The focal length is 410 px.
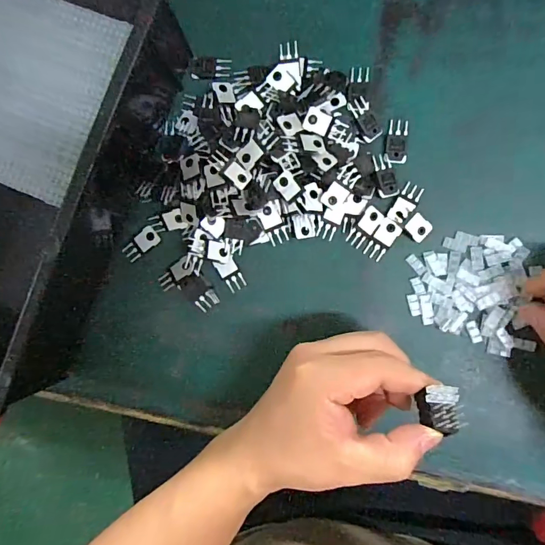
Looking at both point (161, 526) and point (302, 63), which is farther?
point (302, 63)

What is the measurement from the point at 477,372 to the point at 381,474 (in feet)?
0.39

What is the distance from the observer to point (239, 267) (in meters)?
0.31

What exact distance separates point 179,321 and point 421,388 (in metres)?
0.18

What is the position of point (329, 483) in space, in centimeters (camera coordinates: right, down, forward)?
(3.3, 12.2, 24.0)

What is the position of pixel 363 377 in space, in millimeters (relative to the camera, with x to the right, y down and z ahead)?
(51, 59, 235)

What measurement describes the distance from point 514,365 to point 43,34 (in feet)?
1.38

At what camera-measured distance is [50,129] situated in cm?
29.7

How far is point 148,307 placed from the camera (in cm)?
32.1

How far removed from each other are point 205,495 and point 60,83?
30.4 centimetres

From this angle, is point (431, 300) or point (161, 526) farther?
point (431, 300)

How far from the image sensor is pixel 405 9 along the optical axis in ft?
1.00

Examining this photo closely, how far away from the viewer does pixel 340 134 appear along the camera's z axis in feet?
0.96

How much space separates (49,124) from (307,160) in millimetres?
187

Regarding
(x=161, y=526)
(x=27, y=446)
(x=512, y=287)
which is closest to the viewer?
(x=161, y=526)

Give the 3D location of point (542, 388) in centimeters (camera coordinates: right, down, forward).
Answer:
(19.1, 8.2, 29.3)

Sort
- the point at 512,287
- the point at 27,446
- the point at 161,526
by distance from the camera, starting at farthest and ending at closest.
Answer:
the point at 27,446
the point at 512,287
the point at 161,526

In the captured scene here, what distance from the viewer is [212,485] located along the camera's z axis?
260mm

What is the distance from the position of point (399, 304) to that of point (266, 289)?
0.323ft

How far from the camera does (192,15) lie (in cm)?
32.2

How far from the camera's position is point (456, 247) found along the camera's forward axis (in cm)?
29.8

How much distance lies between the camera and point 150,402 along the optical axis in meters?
0.32

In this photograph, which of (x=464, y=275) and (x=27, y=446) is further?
(x=27, y=446)
